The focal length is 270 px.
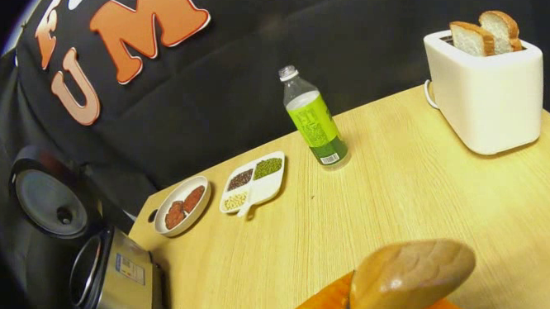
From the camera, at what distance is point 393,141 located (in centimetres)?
42.4

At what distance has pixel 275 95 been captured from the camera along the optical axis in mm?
658

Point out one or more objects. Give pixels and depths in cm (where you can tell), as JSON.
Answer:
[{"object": "white toaster", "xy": [487, 91], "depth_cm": 21.7}, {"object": "wooden spoon", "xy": [410, 275]}, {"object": "green-labelled bottle", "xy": [314, 121], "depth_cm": 40.4}, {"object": "small round dish", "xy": [182, 206], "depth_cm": 65.4}, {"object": "cooker", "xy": [116, 281]}]

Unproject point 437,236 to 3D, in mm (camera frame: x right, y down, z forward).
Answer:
(172, 106, 238)

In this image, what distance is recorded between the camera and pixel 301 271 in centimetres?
31.1

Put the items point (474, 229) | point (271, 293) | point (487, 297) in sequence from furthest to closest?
point (271, 293) → point (474, 229) → point (487, 297)

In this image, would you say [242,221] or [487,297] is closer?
[487,297]

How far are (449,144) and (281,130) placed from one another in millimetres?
455

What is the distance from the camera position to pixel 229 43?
0.589m

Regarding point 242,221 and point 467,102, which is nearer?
point 467,102

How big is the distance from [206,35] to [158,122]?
32.7 cm

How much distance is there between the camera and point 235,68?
62.8 cm

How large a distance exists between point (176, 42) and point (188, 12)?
3.58 inches

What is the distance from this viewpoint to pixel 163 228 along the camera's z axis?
616 millimetres

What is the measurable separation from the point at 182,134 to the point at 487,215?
0.773 m

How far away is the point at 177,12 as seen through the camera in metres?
0.545

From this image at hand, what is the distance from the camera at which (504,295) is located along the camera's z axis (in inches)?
5.37

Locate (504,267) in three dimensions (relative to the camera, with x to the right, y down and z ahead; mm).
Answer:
(205, 128, 157)
